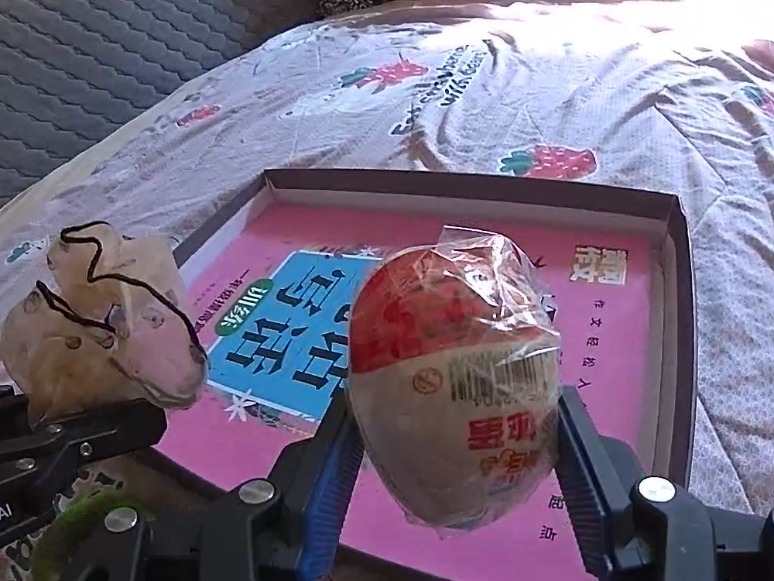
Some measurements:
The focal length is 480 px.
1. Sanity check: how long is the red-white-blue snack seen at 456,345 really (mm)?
That's around 67 mm.
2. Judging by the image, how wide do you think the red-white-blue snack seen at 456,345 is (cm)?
roughly 4.6 cm
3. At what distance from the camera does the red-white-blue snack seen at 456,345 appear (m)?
Roughly 0.095 m.
